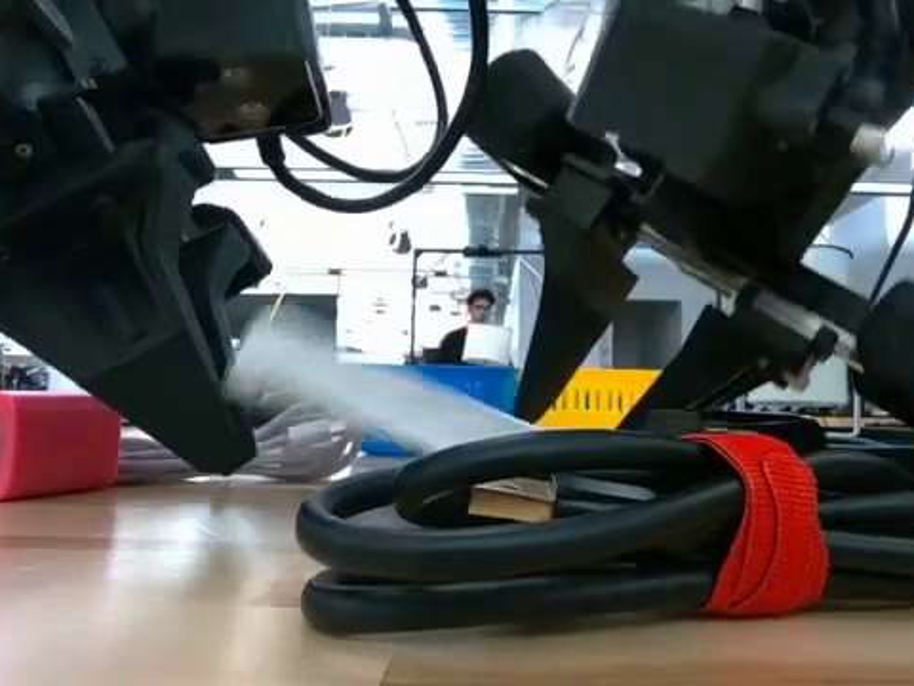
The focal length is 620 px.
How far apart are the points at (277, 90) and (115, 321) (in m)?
0.083
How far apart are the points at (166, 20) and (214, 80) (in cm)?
1.8
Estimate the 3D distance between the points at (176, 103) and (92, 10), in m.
0.031
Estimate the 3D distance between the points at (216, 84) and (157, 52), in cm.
1.8
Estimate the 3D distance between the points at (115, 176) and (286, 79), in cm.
6.4
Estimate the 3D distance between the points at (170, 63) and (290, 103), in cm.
3.7
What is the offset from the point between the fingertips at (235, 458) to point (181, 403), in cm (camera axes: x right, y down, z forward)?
-0.8, -1.7, -1.4
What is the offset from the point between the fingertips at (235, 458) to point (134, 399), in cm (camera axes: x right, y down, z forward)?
-1.8, -1.8, -1.7
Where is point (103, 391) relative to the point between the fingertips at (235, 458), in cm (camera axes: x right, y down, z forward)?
-2.5, -2.0, -1.9
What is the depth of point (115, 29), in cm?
15.7
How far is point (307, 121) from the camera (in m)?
0.207
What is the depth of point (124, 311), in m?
0.155
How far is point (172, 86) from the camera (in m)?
0.175
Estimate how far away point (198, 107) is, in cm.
18.7
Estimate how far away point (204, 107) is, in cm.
18.8
